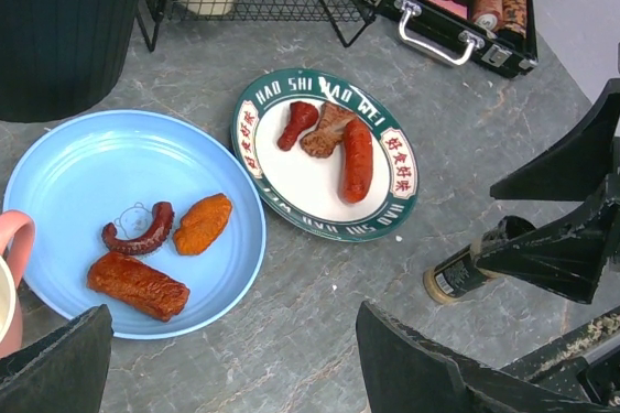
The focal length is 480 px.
- hand right of the green-rimmed plate seen at 296,178?
= No.
- With respect to the blue plate seen at 118,161, what is the relative position of the green-rimmed plate seen at 296,178 along the camera's left/right, up/down and forward/back axes? Use centimetres.
= 15.7 right, 0.6 down, 5.5 forward
